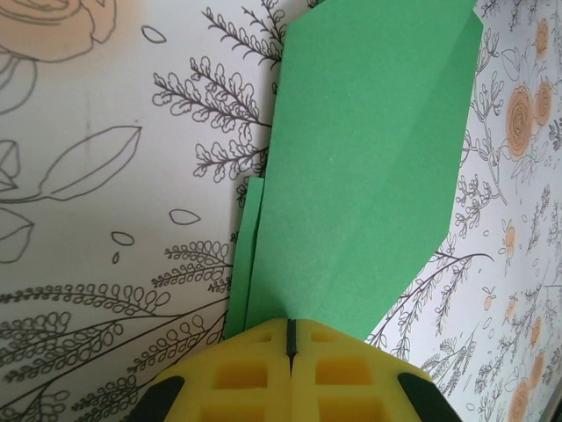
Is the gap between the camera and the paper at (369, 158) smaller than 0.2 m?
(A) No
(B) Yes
B
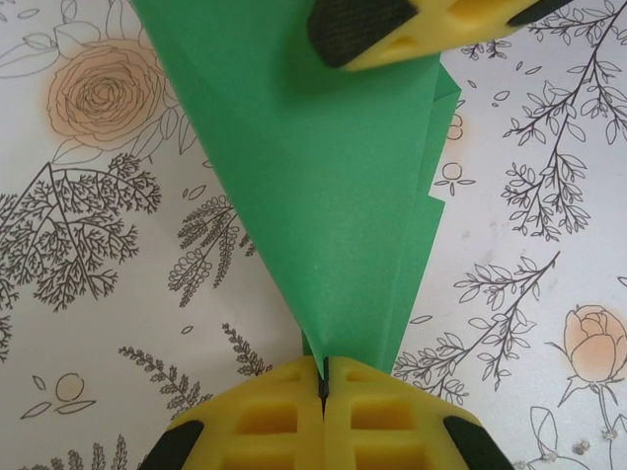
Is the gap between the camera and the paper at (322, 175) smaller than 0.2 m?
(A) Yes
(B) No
A
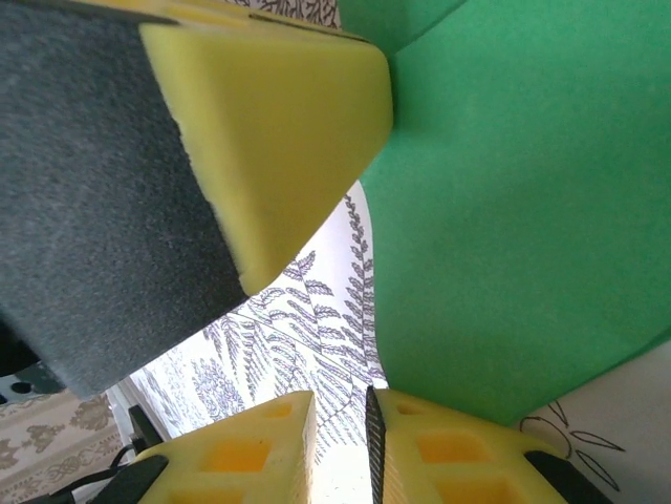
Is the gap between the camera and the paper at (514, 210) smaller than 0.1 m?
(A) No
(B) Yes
B
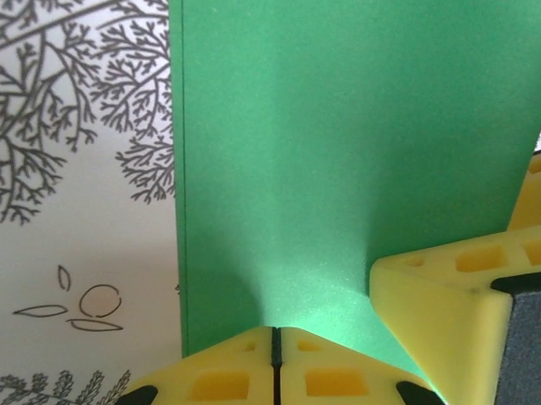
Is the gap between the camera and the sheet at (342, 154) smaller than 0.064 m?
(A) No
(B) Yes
A
